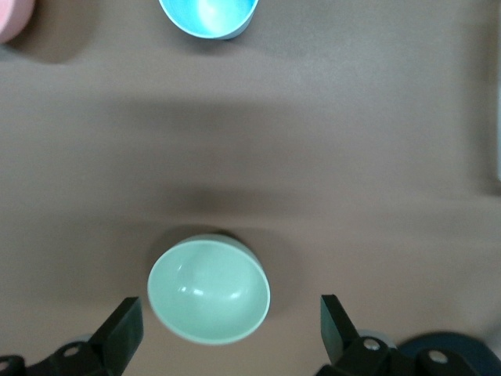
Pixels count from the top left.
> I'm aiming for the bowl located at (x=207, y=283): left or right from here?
left
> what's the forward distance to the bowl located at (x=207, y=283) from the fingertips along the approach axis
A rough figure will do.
21 centimeters
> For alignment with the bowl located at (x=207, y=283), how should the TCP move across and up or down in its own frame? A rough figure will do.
left: 4 centimeters, down: 8 centimeters
